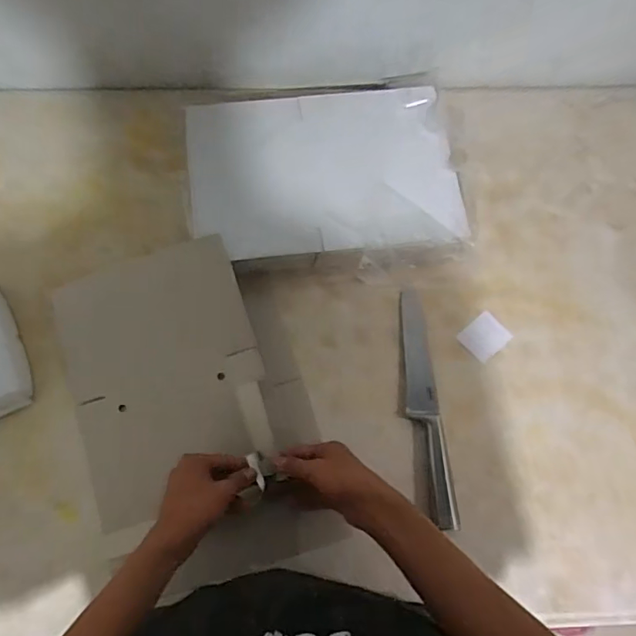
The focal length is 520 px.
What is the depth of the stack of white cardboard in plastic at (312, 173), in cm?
70.6
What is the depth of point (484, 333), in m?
0.689
